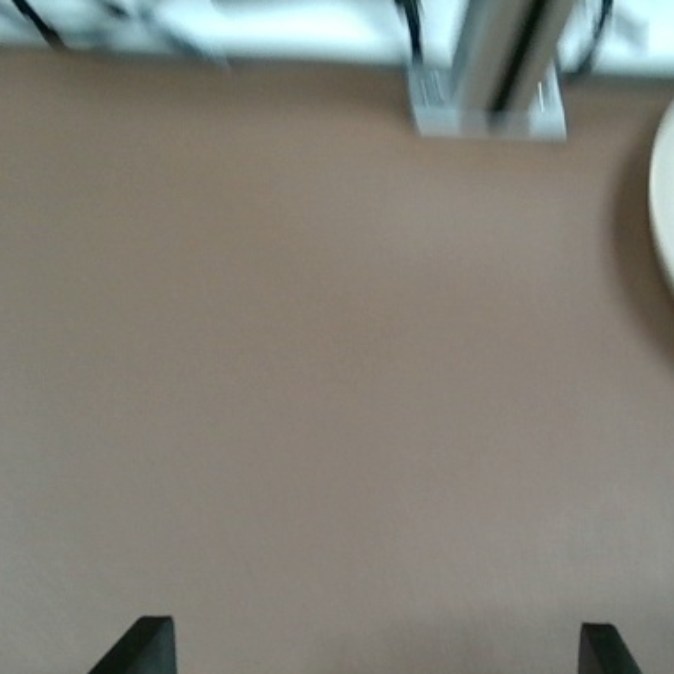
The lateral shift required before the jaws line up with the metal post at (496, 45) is 4.4 centimetres to the right.
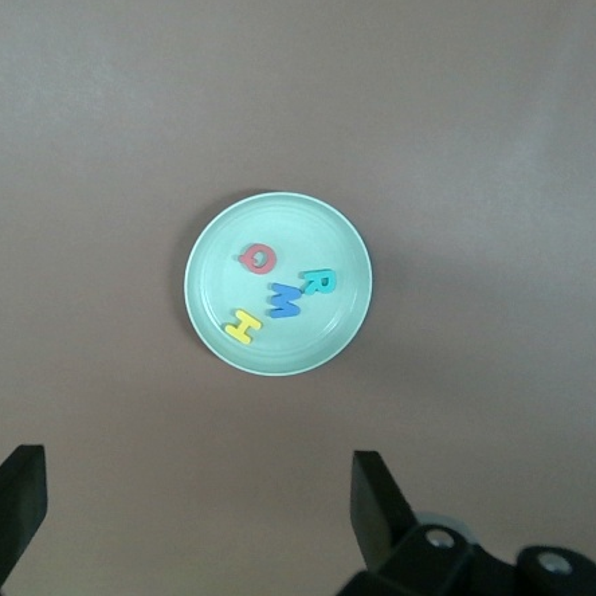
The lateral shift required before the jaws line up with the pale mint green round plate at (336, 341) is 12.4 centimetres to the right.
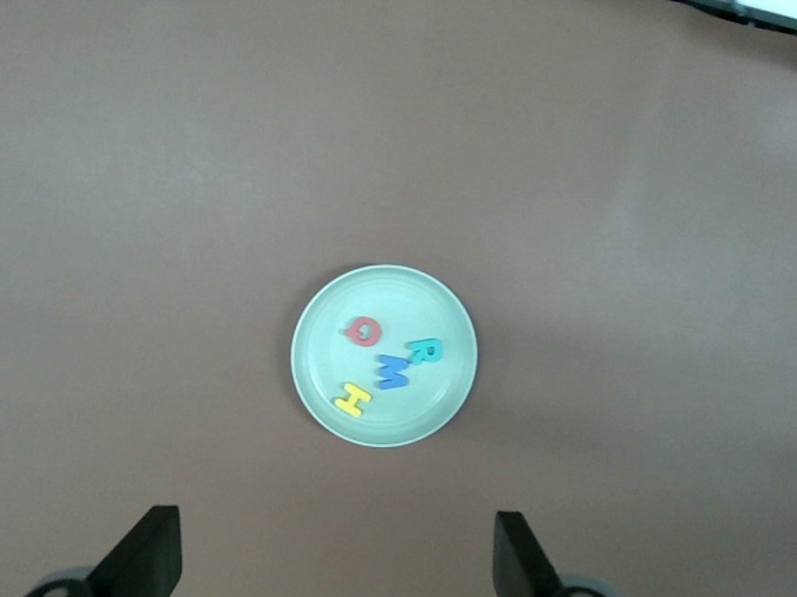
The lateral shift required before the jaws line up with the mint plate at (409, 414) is 5.2 centimetres to the right.
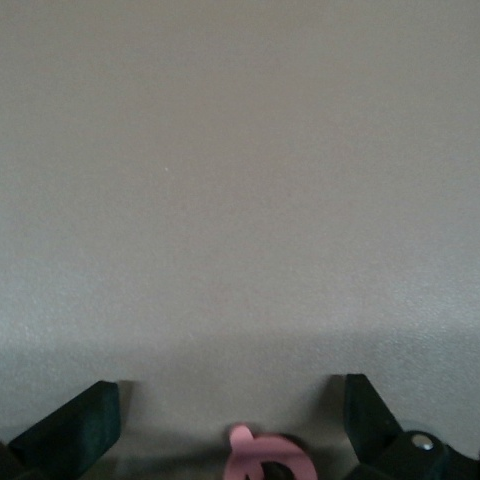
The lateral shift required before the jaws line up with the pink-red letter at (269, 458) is 1.5 centimetres to the right.
